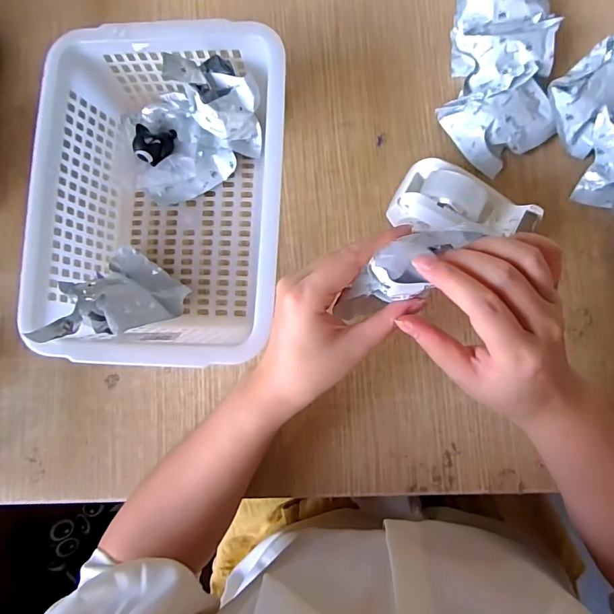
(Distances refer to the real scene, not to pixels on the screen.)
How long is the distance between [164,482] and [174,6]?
0.458 metres

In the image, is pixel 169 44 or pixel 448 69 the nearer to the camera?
pixel 169 44

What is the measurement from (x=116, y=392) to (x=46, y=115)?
9.60 inches

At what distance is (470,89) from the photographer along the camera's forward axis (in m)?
0.385

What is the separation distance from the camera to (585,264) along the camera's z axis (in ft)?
1.210

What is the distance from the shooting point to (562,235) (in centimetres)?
37.2

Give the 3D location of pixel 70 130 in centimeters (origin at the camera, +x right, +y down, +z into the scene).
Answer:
(-19.9, -14.9, 36.0)

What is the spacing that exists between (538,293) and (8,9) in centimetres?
59.8

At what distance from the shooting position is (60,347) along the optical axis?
1.046 feet

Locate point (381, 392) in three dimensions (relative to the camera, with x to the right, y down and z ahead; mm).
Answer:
(65, 75, 376)

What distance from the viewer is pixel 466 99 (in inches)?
14.79

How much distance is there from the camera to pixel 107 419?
0.404 m

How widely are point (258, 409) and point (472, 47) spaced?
35.8 cm

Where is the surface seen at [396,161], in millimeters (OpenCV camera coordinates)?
(83, -135, 396)

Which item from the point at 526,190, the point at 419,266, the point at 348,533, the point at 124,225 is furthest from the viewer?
the point at 124,225

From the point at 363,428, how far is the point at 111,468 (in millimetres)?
236

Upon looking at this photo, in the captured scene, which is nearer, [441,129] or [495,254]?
[495,254]

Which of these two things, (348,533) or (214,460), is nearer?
(214,460)

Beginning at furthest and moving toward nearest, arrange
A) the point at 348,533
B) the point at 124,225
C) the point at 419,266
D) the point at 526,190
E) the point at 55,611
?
1. the point at 124,225
2. the point at 526,190
3. the point at 348,533
4. the point at 55,611
5. the point at 419,266

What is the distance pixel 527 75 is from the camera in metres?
0.361

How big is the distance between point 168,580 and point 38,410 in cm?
22.6

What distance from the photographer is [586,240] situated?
0.370m

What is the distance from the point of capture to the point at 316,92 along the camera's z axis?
412mm
